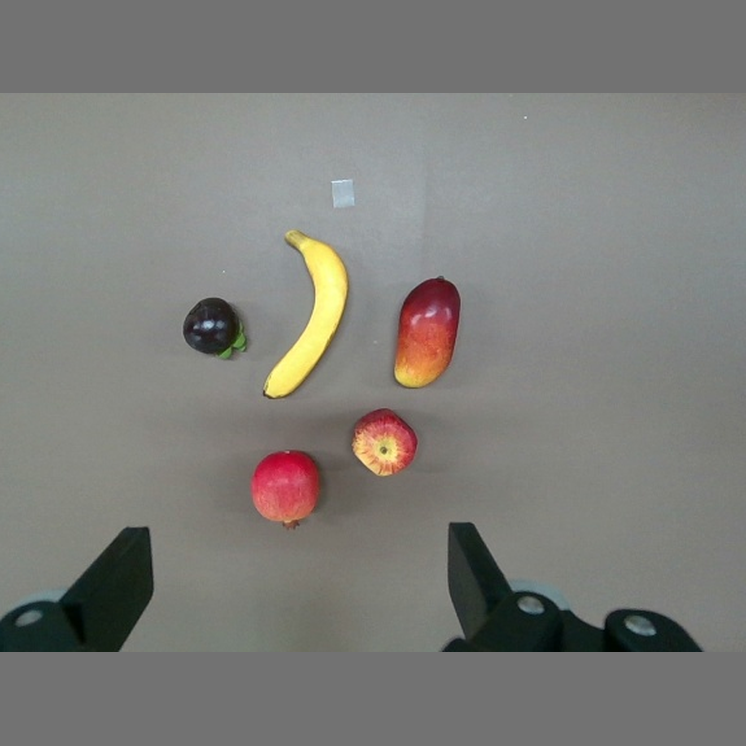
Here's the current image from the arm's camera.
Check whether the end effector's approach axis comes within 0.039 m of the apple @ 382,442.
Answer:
nope
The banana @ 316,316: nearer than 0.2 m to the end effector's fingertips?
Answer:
nope
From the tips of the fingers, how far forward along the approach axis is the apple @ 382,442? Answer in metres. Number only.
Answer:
0.363
